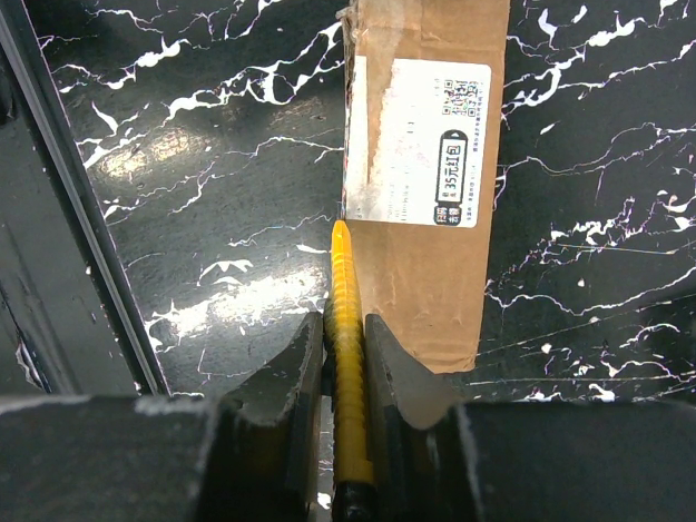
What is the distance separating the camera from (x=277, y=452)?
0.048 metres

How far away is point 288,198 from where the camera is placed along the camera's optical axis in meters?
0.282

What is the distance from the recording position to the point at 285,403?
0.240ft

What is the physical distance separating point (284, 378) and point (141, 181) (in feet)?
0.793

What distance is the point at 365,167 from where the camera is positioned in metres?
0.207

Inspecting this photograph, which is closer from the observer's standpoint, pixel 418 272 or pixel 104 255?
pixel 418 272

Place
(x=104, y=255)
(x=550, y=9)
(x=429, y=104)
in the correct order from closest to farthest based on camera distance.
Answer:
(x=429, y=104) < (x=550, y=9) < (x=104, y=255)

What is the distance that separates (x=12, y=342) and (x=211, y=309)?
0.452ft

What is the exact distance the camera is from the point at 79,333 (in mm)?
296

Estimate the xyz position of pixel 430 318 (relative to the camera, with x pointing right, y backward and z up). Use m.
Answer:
(0.041, -0.216, -0.029)

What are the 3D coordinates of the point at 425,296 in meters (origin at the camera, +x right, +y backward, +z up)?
(0.038, -0.214, -0.017)

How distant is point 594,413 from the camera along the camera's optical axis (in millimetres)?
33

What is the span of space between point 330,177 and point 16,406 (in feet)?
0.834

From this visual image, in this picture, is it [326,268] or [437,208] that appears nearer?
[437,208]

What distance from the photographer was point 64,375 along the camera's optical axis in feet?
0.983

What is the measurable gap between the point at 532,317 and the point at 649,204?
0.340ft

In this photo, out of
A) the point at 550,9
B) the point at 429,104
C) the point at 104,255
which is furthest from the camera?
the point at 104,255

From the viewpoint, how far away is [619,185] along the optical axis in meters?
0.276

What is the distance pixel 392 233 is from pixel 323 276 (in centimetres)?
9.0

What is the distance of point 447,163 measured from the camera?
206 mm

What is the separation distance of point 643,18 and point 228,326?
325 mm

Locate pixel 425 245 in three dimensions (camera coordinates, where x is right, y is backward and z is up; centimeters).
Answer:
(3.8, -21.1, 0.8)

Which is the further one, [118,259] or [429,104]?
[118,259]
